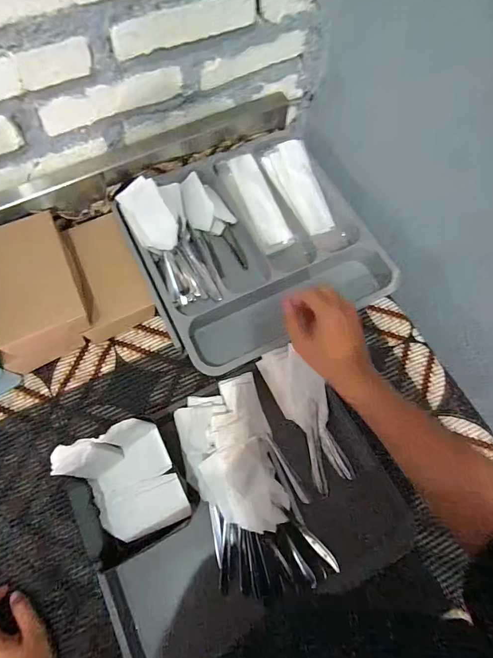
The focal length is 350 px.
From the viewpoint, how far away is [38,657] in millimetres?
359

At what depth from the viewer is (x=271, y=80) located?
0.566 metres

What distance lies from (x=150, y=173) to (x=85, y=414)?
379 mm

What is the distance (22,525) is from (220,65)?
0.678 meters

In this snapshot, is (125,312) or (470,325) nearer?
(125,312)

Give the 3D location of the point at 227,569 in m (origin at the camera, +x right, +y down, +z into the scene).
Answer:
(-0.024, 0.281, 0.411)

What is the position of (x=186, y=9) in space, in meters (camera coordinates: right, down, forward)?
(-0.074, -0.383, 0.419)

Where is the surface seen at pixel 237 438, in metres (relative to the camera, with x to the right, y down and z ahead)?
(-0.012, 0.130, 0.419)

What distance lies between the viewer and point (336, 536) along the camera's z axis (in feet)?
1.428

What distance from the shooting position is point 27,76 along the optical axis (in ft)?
1.288

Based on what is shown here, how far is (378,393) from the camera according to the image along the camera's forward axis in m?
0.368

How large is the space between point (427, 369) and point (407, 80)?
40.0cm

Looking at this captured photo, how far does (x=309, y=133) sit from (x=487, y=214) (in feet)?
1.146

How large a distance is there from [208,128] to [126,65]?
17.3 cm

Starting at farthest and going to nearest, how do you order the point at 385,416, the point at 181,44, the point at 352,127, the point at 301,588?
the point at 352,127 > the point at 181,44 > the point at 301,588 > the point at 385,416

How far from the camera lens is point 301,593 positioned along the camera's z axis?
40.0 centimetres

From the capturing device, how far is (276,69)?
0.555 meters

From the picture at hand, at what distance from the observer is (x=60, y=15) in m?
0.368

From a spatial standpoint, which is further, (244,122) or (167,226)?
(244,122)

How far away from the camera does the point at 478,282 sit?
53.2cm

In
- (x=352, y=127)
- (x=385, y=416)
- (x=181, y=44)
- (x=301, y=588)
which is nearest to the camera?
(x=385, y=416)

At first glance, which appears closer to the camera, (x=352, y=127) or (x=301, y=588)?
(x=301, y=588)

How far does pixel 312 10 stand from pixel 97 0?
0.974 feet
